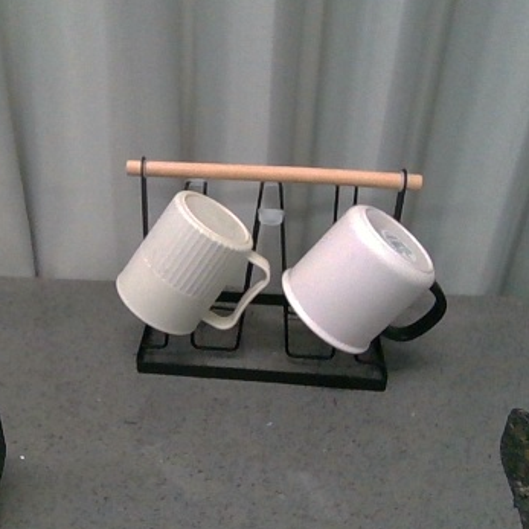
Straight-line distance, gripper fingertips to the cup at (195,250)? 37.3 centimetres
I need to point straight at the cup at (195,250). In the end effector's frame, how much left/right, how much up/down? left: 0.6 centimetres and down: 14.0 centimetres
